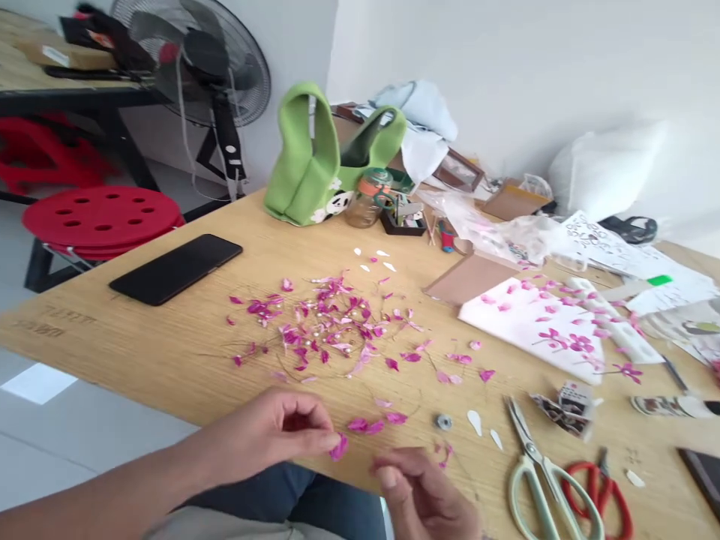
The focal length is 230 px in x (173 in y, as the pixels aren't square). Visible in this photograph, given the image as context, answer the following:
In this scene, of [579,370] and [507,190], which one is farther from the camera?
[507,190]

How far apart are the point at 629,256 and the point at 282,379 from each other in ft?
3.625

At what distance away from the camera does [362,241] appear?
1.693ft

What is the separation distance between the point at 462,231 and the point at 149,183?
1.300m

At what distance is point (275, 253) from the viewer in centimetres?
43.1

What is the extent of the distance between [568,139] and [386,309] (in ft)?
3.595

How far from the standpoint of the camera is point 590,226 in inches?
30.95

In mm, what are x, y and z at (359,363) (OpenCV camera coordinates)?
(-1, 174, 330)

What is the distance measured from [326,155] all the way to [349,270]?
0.258 meters

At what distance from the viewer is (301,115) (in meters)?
0.319

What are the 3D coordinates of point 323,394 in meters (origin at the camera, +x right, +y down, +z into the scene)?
(-0.045, 0.204, 0.293)

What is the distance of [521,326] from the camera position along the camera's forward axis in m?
0.419

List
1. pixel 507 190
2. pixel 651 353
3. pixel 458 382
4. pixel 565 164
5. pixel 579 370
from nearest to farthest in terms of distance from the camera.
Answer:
pixel 458 382, pixel 579 370, pixel 651 353, pixel 507 190, pixel 565 164

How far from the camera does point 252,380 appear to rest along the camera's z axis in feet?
0.939

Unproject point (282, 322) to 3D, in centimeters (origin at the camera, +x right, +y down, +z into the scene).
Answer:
(-11.3, 10.1, 34.4)

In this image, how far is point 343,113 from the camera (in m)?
0.554

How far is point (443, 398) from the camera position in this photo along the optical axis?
1.062 ft

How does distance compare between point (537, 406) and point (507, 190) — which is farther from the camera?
point (507, 190)

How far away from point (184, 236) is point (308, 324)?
300mm

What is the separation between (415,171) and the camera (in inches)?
23.00

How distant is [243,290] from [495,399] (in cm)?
43.1

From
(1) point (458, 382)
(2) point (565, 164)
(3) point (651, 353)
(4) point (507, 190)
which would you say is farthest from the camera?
(2) point (565, 164)

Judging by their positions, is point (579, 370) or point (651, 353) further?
point (651, 353)
